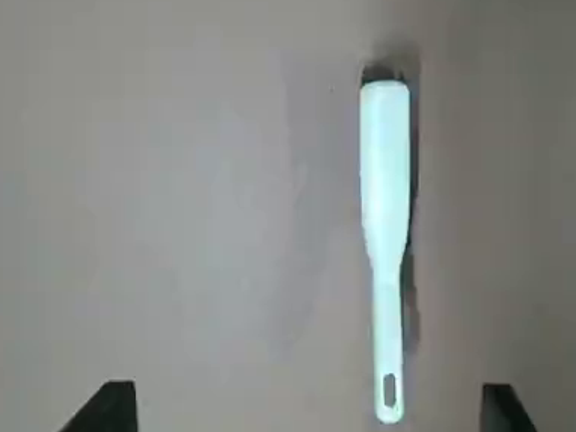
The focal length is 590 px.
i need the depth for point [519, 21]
about 44.9 cm
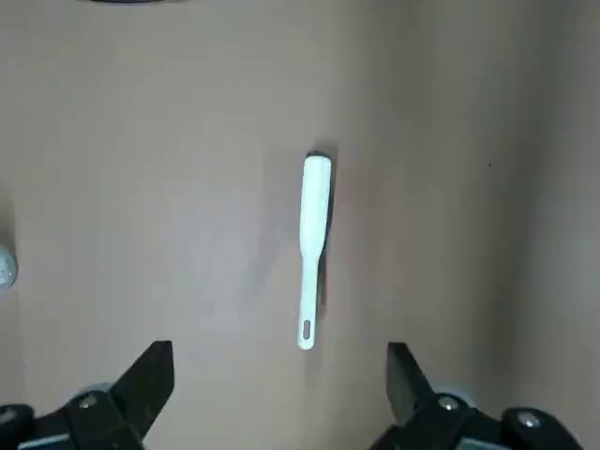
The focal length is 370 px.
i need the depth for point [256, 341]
about 61.1 cm
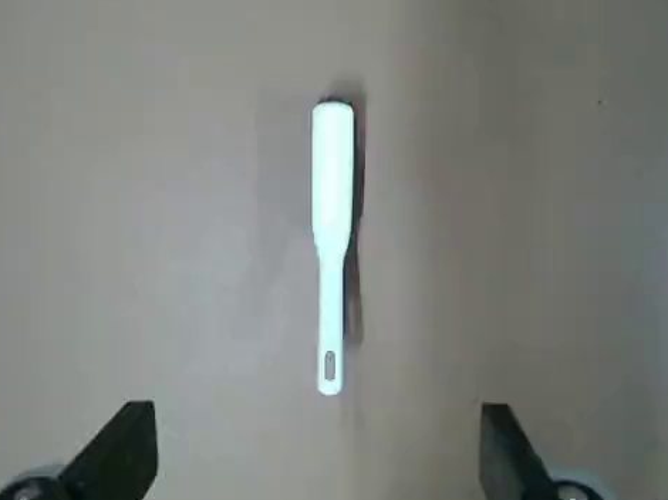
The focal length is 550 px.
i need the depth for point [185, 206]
about 58.5 cm
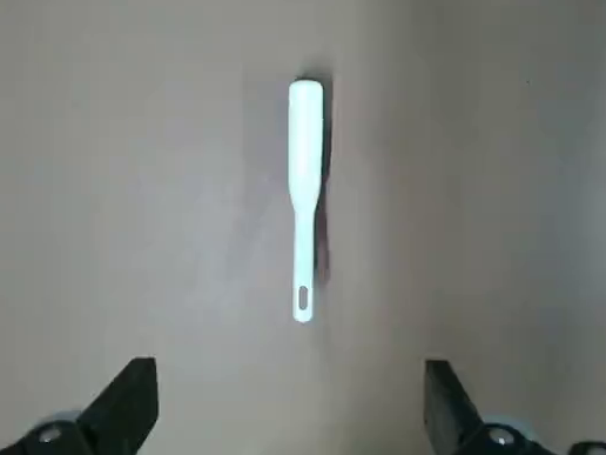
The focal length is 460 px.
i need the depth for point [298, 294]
about 53.7 cm
